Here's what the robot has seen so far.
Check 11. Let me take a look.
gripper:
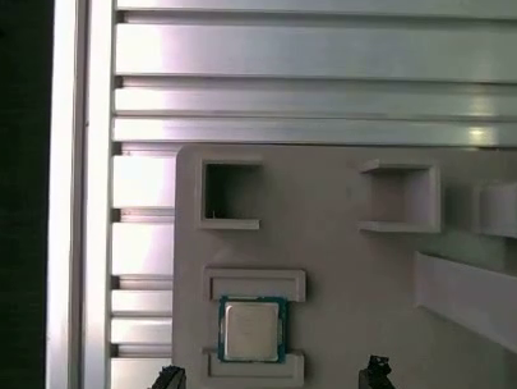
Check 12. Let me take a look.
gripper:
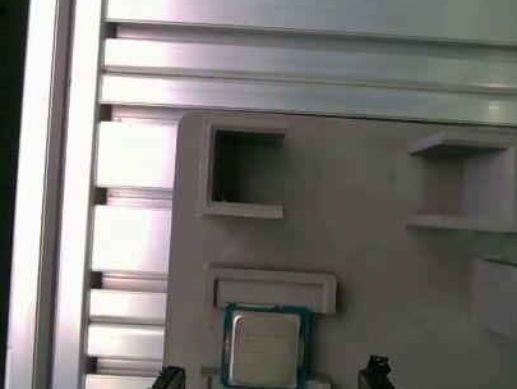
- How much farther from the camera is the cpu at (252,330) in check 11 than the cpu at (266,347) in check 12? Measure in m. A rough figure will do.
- 0.06 m
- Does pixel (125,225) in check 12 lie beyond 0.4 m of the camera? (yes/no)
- No
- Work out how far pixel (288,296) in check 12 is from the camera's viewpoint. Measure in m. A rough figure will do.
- 0.23 m
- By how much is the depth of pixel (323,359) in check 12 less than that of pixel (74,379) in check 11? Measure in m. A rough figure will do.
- 0.07 m
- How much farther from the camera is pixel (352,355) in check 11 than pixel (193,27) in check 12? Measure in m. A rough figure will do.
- 0.05 m
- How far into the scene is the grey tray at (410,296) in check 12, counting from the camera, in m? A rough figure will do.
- 0.24 m
